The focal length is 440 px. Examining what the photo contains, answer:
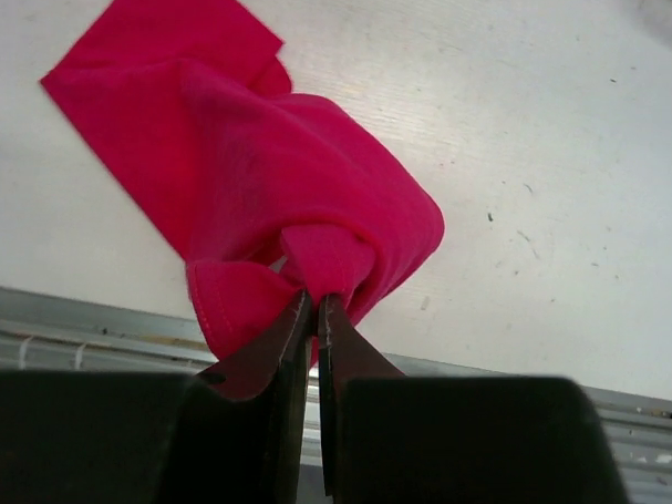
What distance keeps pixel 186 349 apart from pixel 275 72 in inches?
10.48

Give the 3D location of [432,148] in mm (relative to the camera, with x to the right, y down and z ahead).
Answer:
(87, -93, 392)

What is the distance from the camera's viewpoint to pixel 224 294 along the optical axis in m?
0.172

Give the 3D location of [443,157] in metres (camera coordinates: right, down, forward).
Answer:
(0.098, -0.086, 0.395)

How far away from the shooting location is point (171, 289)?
0.395 m

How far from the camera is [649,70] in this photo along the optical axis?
0.396 metres

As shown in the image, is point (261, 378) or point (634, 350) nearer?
point (261, 378)

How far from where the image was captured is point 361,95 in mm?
375

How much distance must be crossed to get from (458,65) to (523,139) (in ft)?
0.294

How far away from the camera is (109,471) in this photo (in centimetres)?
3.0

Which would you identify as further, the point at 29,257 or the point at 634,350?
the point at 634,350

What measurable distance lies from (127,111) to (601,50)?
0.418m

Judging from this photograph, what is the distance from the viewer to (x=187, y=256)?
37.9 cm

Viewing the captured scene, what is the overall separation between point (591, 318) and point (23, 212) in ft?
1.798

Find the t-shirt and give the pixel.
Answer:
(268, 158)

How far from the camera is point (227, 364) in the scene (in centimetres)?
8.4

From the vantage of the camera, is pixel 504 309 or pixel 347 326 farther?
pixel 504 309

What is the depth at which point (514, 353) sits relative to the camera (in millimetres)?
445
